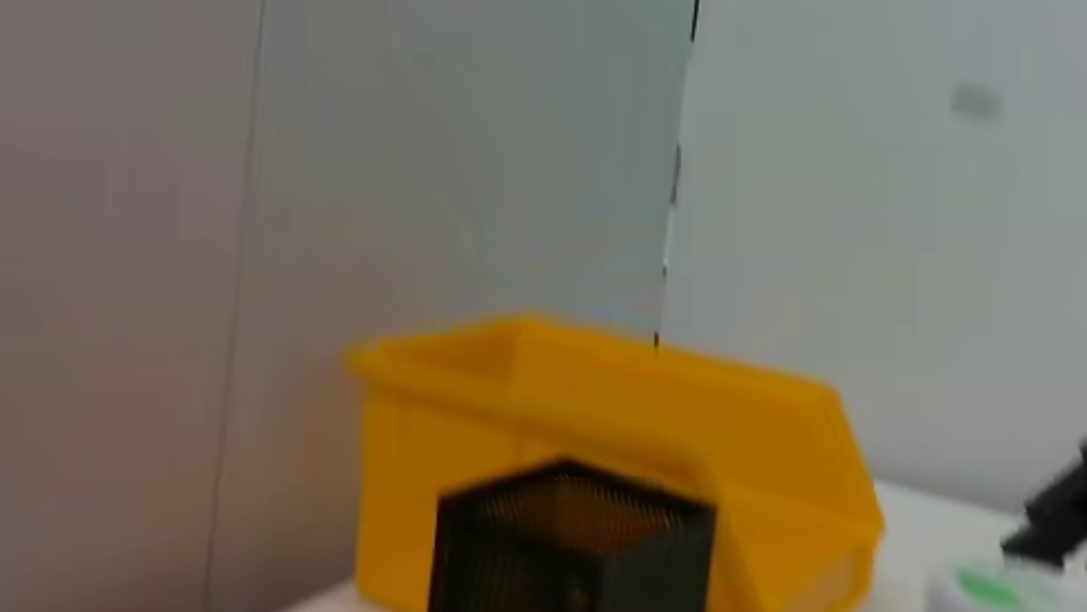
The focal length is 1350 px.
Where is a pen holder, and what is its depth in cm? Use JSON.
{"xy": [564, 579], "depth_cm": 43.3}
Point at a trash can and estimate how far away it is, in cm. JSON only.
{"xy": [620, 446], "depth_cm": 54.0}
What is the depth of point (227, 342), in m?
0.61
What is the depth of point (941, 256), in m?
0.90
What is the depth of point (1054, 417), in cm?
88.0
